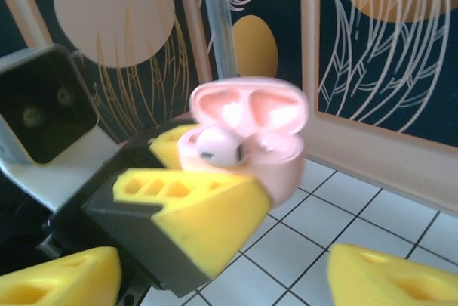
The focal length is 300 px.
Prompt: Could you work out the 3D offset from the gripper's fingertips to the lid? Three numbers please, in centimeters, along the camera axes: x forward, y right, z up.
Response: (2.4, 1.0, 5.3)

